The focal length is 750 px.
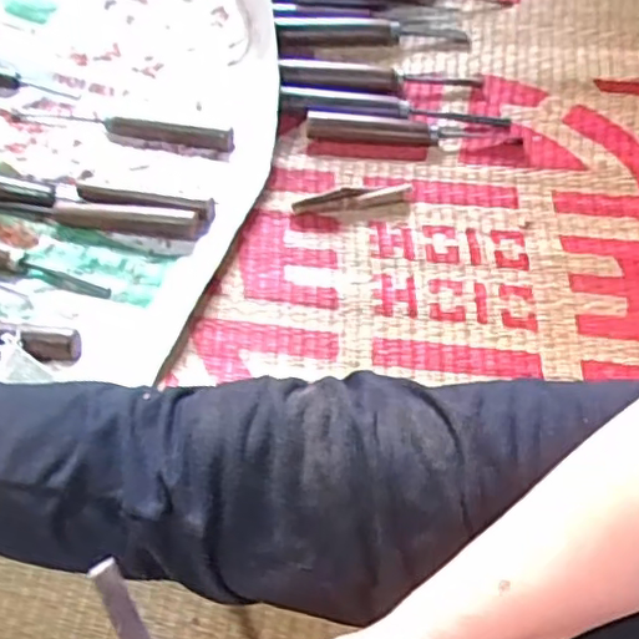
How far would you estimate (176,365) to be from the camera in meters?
0.52

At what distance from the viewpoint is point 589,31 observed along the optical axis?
63.8 cm

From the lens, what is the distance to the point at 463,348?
518 millimetres

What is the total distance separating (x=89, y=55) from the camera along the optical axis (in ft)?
2.08

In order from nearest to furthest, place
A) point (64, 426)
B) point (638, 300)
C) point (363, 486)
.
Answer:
point (363, 486) < point (64, 426) < point (638, 300)

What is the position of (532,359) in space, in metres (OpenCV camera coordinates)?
(0.145, 0.027, 0.513)

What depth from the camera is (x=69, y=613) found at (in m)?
0.45

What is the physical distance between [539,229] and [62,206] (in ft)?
1.17

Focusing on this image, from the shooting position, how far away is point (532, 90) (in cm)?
61.2

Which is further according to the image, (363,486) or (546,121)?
(546,121)

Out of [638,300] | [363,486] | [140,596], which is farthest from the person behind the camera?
[638,300]

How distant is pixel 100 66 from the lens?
24.70 inches

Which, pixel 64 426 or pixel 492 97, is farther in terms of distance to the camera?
pixel 492 97

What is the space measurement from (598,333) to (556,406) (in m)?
0.16

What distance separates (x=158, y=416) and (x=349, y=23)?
0.39 meters

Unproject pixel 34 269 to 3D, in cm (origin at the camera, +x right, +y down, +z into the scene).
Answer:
(-20.6, -3.6, 54.1)

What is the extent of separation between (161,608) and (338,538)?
0.15 meters

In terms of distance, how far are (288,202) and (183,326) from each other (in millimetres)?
126

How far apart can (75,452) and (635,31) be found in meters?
0.56

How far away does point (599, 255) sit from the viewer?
1.784 ft

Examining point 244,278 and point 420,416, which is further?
point 244,278

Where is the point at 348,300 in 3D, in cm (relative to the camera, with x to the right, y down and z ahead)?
(2.0, -1.3, 53.5)

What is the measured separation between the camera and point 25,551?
0.43 metres
